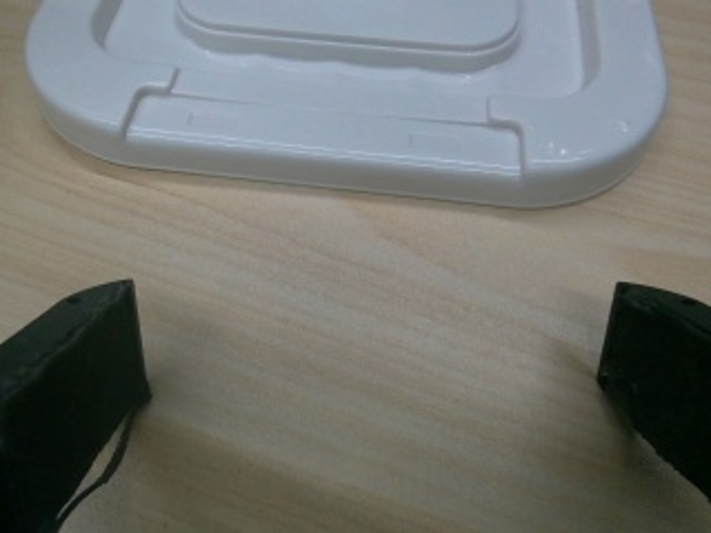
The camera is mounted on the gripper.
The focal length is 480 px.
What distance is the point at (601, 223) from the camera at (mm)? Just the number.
119
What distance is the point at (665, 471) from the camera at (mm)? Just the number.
93
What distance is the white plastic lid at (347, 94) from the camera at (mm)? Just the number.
127
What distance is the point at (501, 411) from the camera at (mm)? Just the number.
97
